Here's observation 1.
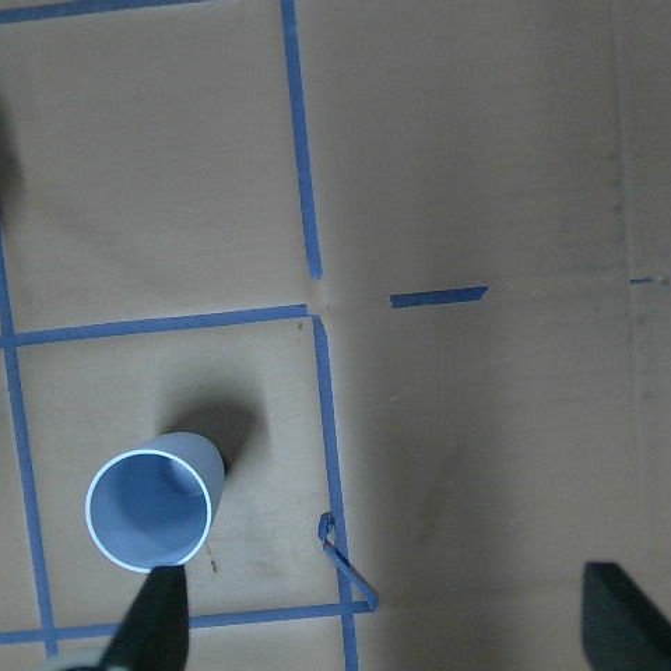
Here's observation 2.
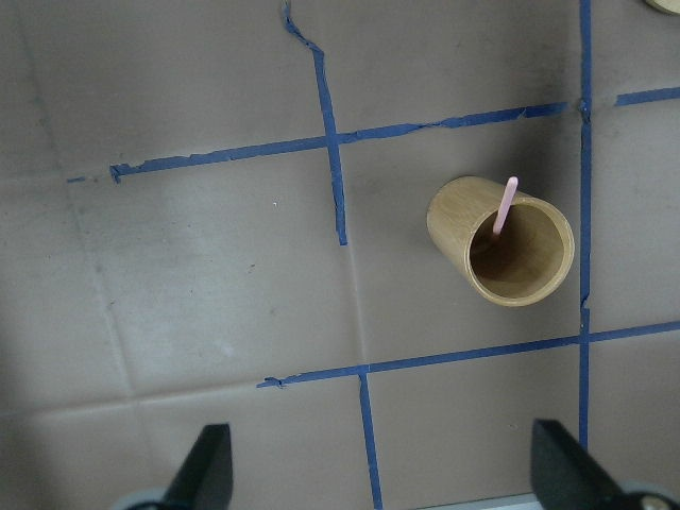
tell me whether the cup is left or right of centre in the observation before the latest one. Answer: left
